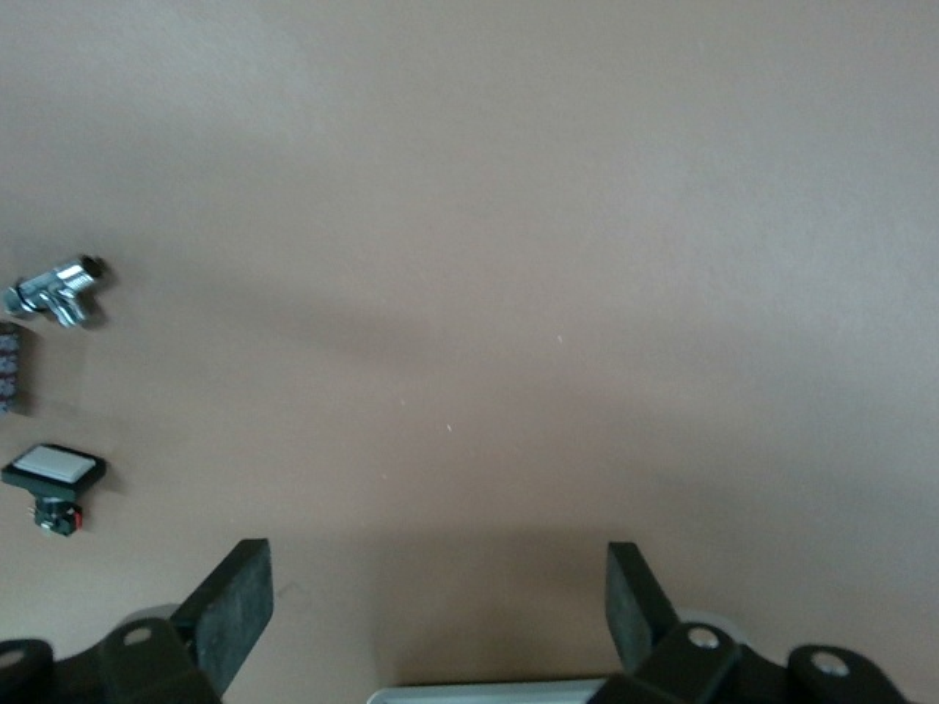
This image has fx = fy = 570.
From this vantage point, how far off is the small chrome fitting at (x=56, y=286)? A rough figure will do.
Roughly 35cm.
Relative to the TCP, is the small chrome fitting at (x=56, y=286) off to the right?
No.
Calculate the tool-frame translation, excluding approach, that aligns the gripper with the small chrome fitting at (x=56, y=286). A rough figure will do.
25cm left / 9cm up.
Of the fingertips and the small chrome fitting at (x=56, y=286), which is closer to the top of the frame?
The small chrome fitting at (x=56, y=286).
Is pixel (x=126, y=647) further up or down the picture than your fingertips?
Down.
